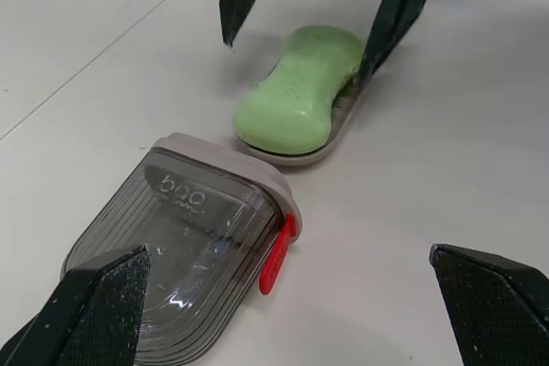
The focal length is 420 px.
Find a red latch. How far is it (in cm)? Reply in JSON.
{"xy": [277, 261], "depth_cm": 15.9}
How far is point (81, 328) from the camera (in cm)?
6.5
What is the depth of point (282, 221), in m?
0.166
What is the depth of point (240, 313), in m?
0.162
